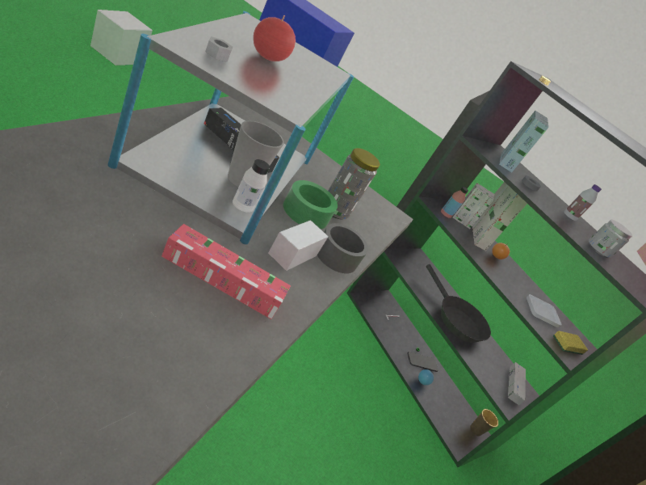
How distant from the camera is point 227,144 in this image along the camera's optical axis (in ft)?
3.56

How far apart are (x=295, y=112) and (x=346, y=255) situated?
284mm

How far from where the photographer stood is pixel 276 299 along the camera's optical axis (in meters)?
0.74

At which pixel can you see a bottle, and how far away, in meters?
(251, 186), 0.890 meters

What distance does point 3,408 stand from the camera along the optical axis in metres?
0.50

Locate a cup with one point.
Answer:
(253, 149)

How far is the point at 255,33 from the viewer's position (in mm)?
882

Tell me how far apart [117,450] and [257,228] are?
0.49 metres

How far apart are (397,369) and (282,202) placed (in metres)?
1.35

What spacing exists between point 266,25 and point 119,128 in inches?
12.41

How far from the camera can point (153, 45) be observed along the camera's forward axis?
29.27 inches

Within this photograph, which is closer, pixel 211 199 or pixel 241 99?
pixel 241 99

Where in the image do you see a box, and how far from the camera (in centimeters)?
[225, 271], 74.2 centimeters

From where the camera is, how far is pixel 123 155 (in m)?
0.88

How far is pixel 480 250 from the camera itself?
1951 millimetres

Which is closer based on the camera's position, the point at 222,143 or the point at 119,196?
the point at 119,196

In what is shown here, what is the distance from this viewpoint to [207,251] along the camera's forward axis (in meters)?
0.75

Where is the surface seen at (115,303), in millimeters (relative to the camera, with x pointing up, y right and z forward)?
(-82, -281, 656)

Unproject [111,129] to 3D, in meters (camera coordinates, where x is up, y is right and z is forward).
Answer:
(0.221, -0.414, 0.952)

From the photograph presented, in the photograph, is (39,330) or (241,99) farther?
(241,99)
